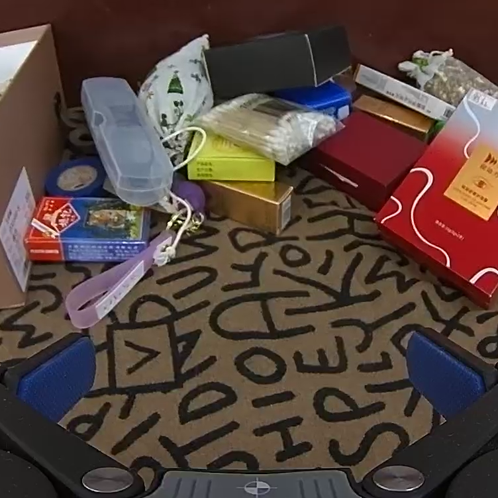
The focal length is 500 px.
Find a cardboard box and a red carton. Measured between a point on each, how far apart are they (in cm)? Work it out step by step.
Cardboard box: at (297, 59), depth ≈ 37.8 cm
Red carton: at (466, 211), depth ≈ 31.7 cm
Difference across the image ≈ 16.4 cm
Depth difference = 37.8 − 31.7 = 6.1 cm
Straight-line distance = √(difference across the image² + depth difference²) = √(16.4² + 6.1²) = 17.5 cm
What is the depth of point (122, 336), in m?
0.300
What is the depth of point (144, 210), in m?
0.372
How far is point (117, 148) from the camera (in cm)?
35.1
